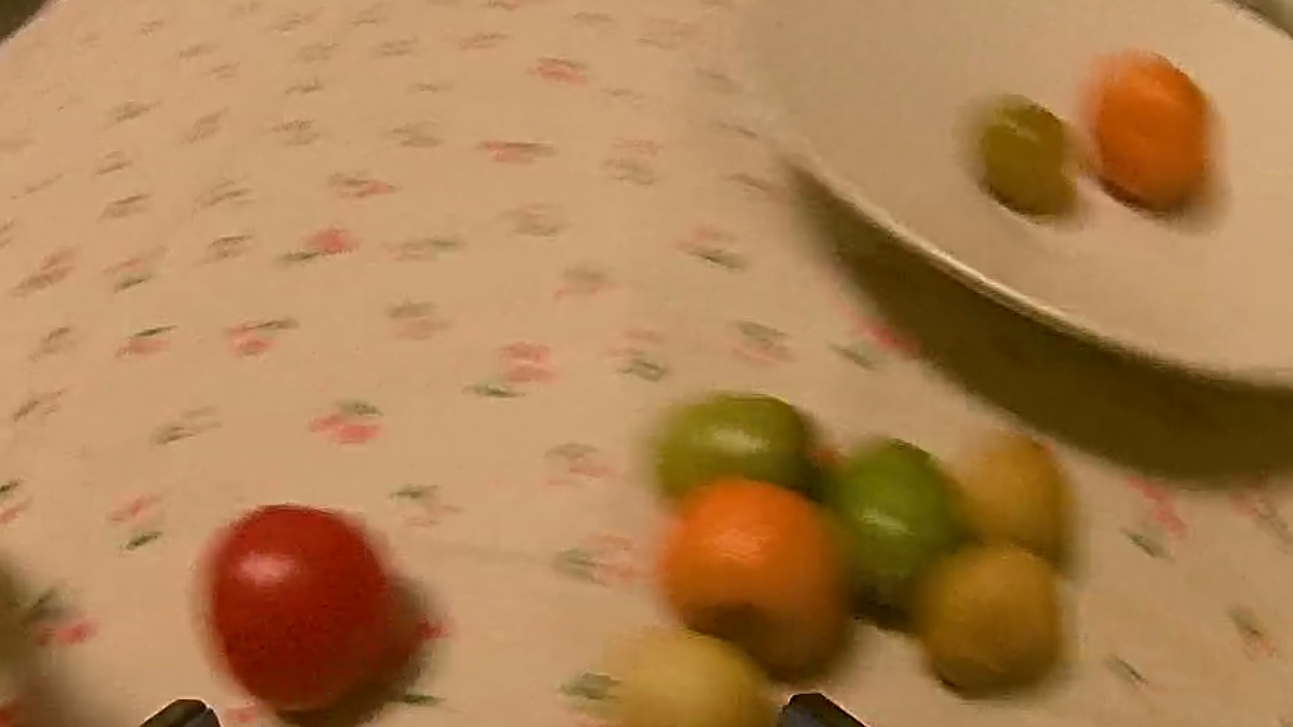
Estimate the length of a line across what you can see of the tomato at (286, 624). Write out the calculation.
Actual span ≈ 3.7 cm
Endpoints: (223, 669), (384, 555)
Span in pixels = √((384 - 223)² + (669 - 555)²) = 197 px
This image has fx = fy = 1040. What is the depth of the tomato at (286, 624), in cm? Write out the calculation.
Distance from the camera = focal length × actual span / span in pixels = 1040 × 3.7 / 197 = 19.5 cm
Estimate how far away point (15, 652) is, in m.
0.207
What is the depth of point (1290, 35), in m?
0.297
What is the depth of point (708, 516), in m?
0.177
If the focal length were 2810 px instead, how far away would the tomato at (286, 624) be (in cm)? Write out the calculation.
Distance from the camera = focal length × actual span / span in pixels = 2810 × 3.7 / 197 = 52.8 cm
